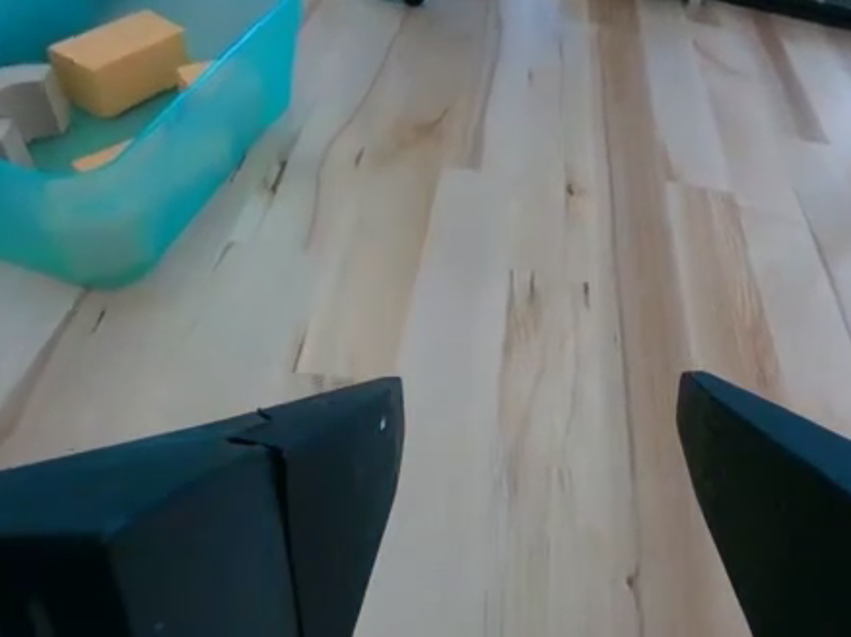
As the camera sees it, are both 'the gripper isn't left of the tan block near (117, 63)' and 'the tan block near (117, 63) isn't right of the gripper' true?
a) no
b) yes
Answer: b)
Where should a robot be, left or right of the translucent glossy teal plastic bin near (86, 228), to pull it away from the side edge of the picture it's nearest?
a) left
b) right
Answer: b)
